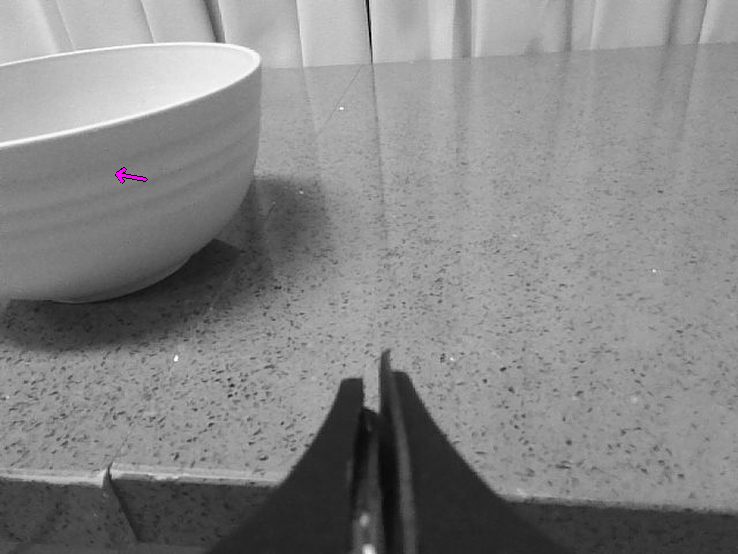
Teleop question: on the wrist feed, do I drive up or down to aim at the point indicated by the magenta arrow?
up

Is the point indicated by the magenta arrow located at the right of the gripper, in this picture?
No.

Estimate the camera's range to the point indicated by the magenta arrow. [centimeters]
21.2

